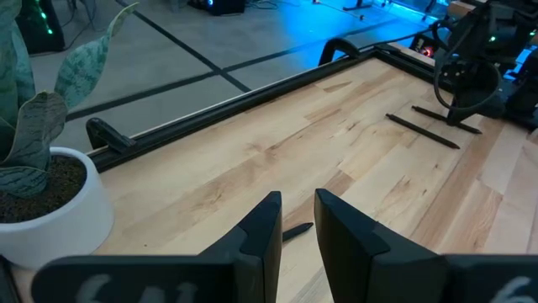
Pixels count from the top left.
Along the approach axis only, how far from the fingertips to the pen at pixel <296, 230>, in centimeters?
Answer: The pen at pixel <296, 230>: 18.1 centimeters.
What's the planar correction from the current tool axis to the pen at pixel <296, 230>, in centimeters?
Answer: It's 1.9 centimeters right and 14.2 centimeters down in the gripper's frame.
